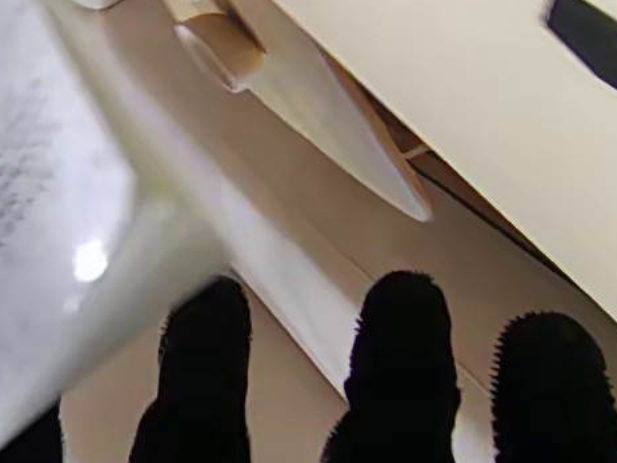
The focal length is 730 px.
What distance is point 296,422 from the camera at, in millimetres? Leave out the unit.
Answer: 585
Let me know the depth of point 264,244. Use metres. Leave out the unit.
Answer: 0.648
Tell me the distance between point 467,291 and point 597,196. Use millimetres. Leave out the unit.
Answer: 161
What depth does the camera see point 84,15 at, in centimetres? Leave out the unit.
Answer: 84.1
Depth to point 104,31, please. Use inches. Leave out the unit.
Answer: 32.4
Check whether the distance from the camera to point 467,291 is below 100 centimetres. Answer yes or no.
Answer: yes
